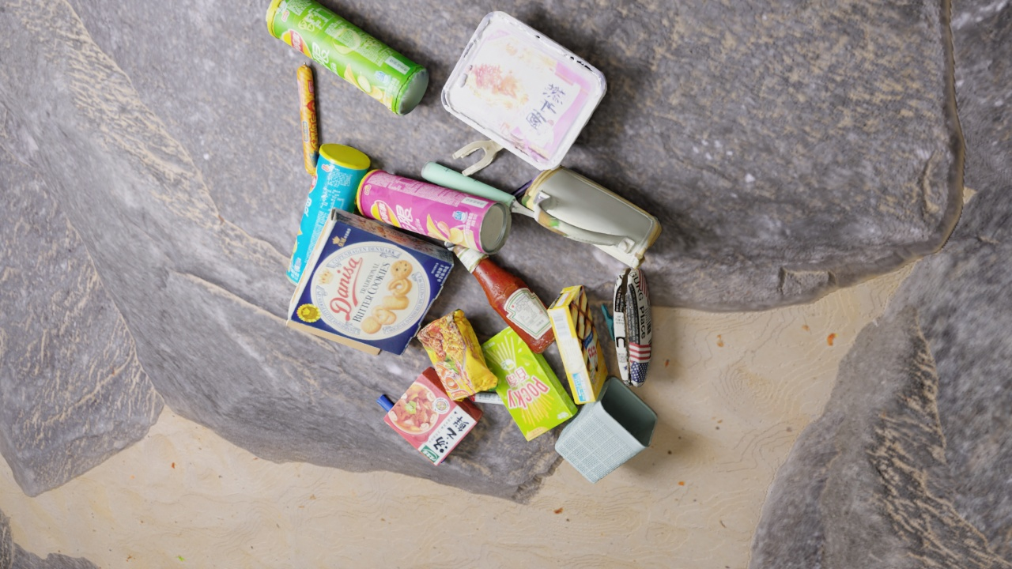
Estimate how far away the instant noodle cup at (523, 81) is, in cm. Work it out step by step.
Edges: (462, 51), (583, 127)
Actual size parallel to the image plane ≈ 17.6 cm
Size in the image = √((583 − 462)² + (127 − 51)²) = 143 px
Focal length ≈ 730 px
Depth = focal length × actual size ÷ size in the image = 730 × 17.6 ÷ 143 = 89.8 cm
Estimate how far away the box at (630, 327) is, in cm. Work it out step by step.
Edges: (633, 268), (633, 386)
Actual size parallel to the image plane ≈ 15.7 cm
Size in the image = 386 − 268 = 118 px
Depth = focal length × actual size ÷ size in the image = 730 × 15.7 ÷ 118 = 97.1 cm
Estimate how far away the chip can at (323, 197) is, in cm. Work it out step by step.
Edges: (333, 143), (297, 283)
Actual size parallel to the image plane ≈ 20.9 cm
Size in the image = √((333 − 297)² + (283 − 143)²) = 145 px
Depth = focal length × actual size ÷ size in the image = 730 × 20.9 ÷ 145 = 105.2 cm
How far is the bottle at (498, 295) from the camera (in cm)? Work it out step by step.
Edges: (447, 242), (546, 348)
Actual size parallel to the image plane ≈ 20.2 cm
Size in the image = √((546 − 447)² + (348 − 242)²) = 145 px
Depth = focal length × actual size ÷ size in the image = 730 × 20.2 ÷ 145 = 101.7 cm
